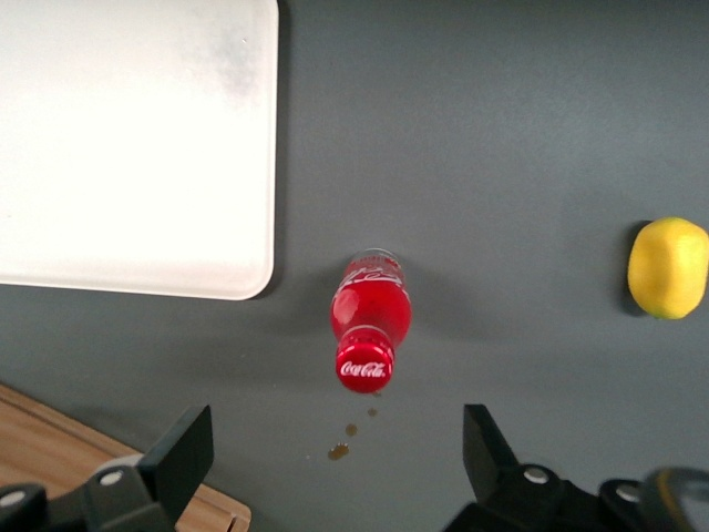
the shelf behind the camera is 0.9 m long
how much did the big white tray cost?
i can't tell what it cost from a photo.
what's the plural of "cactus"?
it's "cacti", though "cactuses" is fine too.
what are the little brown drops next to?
they're on the grey surface next to the cap of the red coca-cola bottle.
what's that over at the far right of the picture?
it's a yellow fruit that looks like a lemon.
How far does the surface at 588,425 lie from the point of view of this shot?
39.9 cm
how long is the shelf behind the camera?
0.9 m
